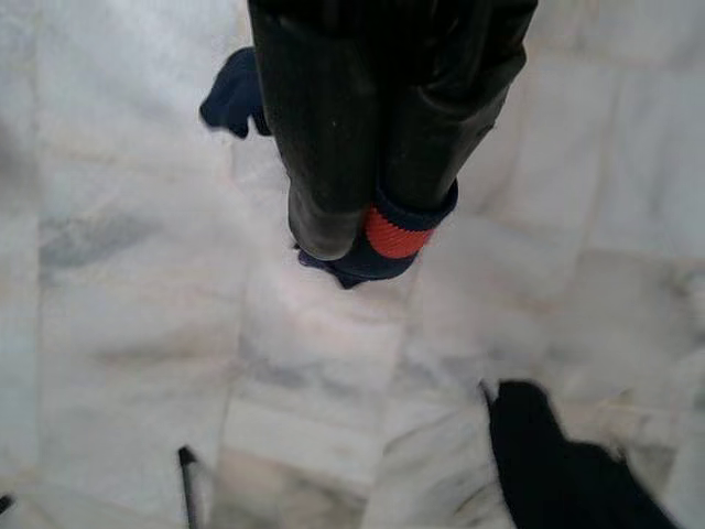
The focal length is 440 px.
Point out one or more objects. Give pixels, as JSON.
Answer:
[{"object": "red collar", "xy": [390, 235]}]

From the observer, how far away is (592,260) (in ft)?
2.395

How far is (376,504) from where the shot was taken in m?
0.864

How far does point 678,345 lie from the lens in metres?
0.806

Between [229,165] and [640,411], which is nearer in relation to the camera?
[229,165]

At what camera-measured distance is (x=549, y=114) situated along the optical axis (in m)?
0.627

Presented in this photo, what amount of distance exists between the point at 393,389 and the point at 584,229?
1.349 ft

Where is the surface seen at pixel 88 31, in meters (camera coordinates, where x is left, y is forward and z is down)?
(0.337, 0.563, -0.312)

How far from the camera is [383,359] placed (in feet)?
2.450

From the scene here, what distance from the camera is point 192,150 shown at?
61.8 cm

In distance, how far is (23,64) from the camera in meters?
0.574

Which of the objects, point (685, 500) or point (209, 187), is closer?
point (209, 187)

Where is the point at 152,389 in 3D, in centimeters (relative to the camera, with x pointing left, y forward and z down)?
(33.9, 75.1, 19.8)

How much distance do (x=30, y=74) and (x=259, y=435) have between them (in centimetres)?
64.7

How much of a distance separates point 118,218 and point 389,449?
0.605 m

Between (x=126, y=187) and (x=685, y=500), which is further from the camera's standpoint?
(x=685, y=500)

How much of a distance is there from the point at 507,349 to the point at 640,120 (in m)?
0.409

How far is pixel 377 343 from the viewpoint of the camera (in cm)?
73.5
